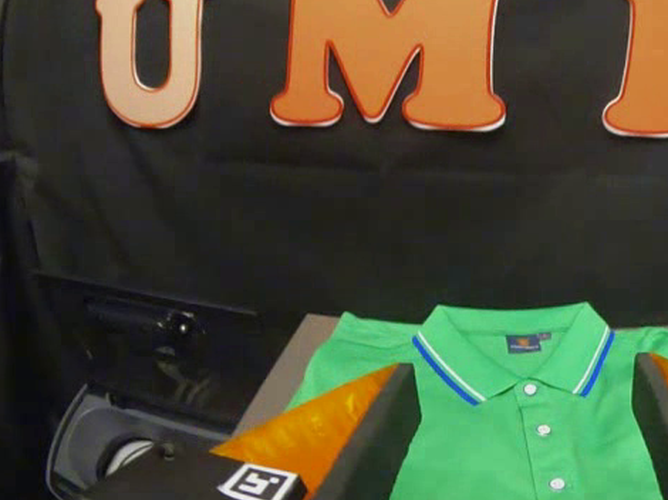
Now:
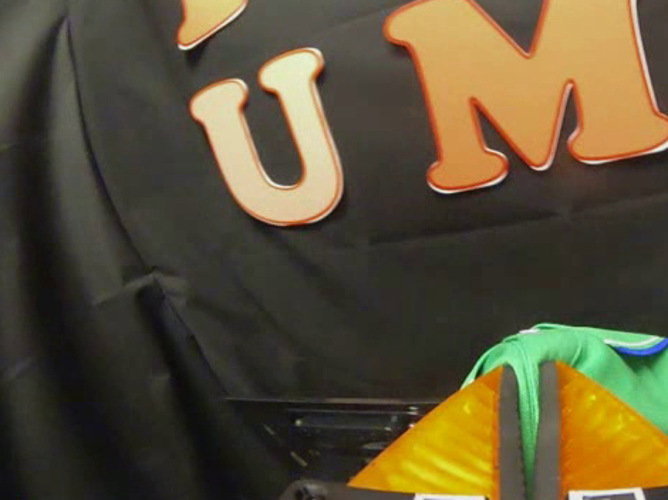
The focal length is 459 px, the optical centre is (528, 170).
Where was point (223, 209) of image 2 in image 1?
[92, 100]
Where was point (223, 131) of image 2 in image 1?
[115, 26]
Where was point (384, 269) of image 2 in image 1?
[207, 191]
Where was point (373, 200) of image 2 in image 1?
[220, 119]
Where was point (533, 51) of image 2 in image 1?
[395, 12]
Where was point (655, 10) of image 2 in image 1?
[518, 2]
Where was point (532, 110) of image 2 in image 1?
[378, 64]
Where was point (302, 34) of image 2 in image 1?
out of view
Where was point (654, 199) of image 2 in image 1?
[466, 175]
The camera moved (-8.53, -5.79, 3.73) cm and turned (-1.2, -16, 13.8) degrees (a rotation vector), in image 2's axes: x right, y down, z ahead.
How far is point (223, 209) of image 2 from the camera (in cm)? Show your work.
Match in image 1: (92, 100)
Lens distortion: too large to triangulate
Depth by eye ≈ 73.3 cm
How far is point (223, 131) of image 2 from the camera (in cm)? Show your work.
Match in image 1: (115, 26)
Lens distortion: too large to triangulate
Depth by eye ≈ 67.6 cm
